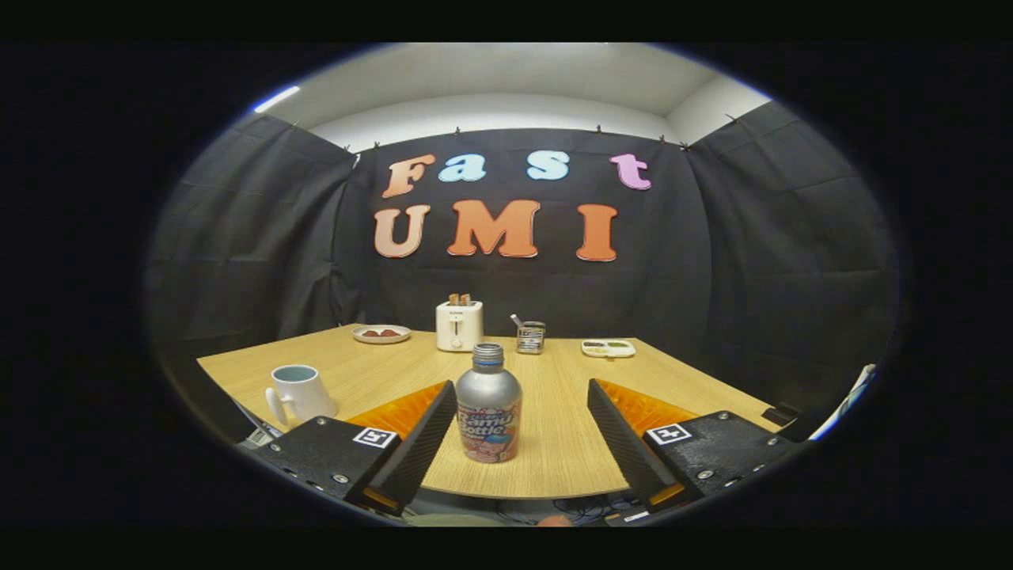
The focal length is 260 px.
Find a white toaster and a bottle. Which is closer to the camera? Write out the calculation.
White toaster: pixel (459, 319), depth ≈ 74.3 cm
Bottle: pixel (491, 394), depth ≈ 22.9 cm
Depths: 22.9 < 74.3
Answer: bottle
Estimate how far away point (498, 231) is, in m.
0.97
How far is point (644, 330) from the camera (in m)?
0.92
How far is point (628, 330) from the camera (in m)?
0.93
